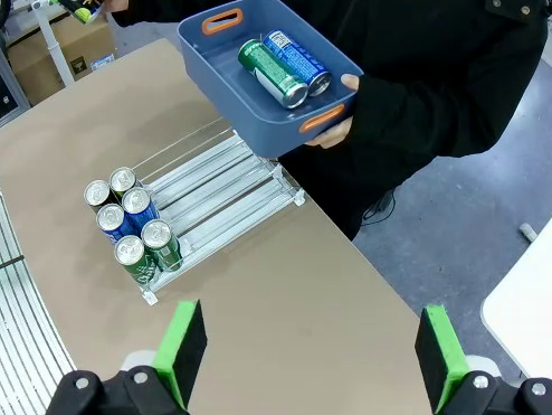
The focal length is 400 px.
* **grip width for the green can at [281, 82]:** 48 millimetres
* **point-to-point distance the green can at [281, 82]–the blue can at [308, 68]:** 55 millimetres
